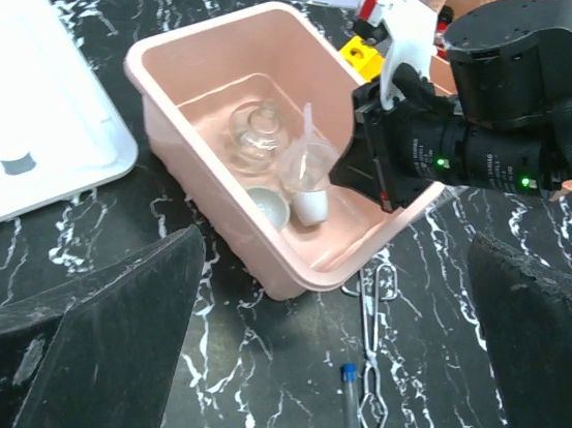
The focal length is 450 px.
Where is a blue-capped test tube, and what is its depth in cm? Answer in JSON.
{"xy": [349, 368], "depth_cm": 47.7}
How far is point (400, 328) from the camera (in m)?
0.532
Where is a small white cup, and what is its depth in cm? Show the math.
Pixel: (309, 201)
Opposite edges: (308, 191), (313, 225)
Size in pixels = √((313 - 308)² + (225 - 191)²) = 34 px
True size ≈ 4.0 cm
Distance = focal length × true size / size in pixels = 450 × 4.0 / 34 = 52.9 cm
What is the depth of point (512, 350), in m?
0.110
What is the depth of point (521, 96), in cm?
24.1
